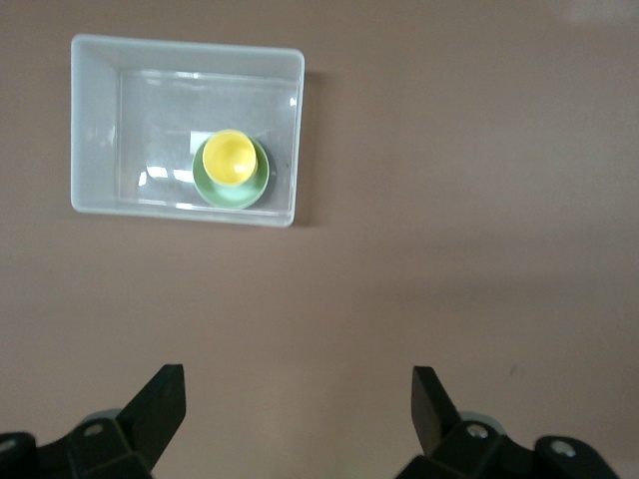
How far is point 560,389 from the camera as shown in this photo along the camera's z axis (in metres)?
0.673

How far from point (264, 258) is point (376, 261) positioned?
7.46 inches

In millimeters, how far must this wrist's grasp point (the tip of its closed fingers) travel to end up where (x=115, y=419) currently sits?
73

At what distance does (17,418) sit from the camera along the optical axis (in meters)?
0.686

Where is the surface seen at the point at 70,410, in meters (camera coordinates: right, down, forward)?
(-0.450, 0.298, 0.684)

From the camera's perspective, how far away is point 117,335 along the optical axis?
0.668m

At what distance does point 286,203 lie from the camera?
2.107 ft

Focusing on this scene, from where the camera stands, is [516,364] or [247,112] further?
[516,364]

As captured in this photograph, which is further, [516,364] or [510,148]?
[516,364]

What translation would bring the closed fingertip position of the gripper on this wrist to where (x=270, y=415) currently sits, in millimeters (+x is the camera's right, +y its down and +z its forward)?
(-83, 242, 518)

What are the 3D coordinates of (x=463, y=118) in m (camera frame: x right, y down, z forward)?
(0.228, -0.203, 0.624)

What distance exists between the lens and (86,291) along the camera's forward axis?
660 millimetres

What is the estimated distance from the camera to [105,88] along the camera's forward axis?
23.43 inches

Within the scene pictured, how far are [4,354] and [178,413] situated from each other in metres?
0.742

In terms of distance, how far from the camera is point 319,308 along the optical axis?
66.1 cm

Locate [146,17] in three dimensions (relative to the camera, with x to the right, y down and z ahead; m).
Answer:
(-0.280, -0.360, 0.609)

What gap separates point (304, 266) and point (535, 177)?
41.1cm

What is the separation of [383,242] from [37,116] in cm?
60.6

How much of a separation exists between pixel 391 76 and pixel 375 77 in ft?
0.084

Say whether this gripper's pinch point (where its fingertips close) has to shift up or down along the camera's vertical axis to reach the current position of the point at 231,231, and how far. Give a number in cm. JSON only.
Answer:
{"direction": "up", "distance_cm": 8.4}

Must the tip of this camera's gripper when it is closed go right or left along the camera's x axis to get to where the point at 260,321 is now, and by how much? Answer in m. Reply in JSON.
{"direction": "left", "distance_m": 0.097}

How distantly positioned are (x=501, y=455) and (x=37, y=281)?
0.776m

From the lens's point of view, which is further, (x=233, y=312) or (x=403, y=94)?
(x=233, y=312)

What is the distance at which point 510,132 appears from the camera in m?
0.626

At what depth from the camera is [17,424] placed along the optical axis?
68.7 centimetres
